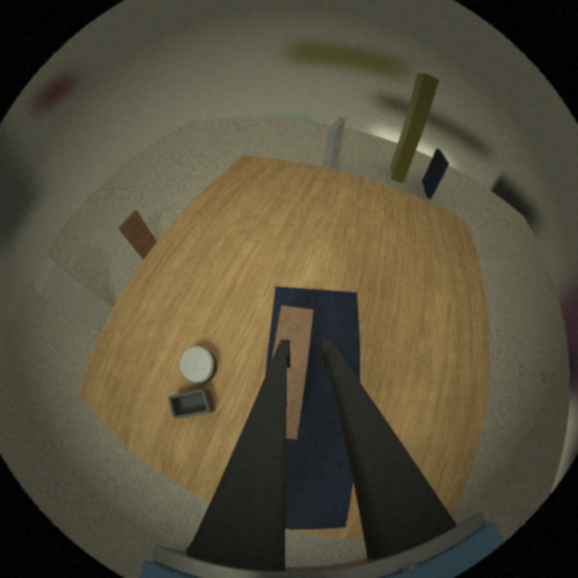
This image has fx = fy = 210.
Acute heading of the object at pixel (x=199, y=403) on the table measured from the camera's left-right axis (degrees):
19°
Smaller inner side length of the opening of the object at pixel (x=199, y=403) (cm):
4 centimeters
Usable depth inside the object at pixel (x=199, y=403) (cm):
3 centimeters
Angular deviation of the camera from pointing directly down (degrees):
29°
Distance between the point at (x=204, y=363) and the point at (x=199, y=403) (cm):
10 centimeters
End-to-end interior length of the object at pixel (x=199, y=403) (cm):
8 centimeters
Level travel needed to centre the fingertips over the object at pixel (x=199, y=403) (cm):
23 centimeters
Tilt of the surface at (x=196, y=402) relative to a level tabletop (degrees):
0°
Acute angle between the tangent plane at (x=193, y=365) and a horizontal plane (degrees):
0°
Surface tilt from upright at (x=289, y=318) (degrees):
90°
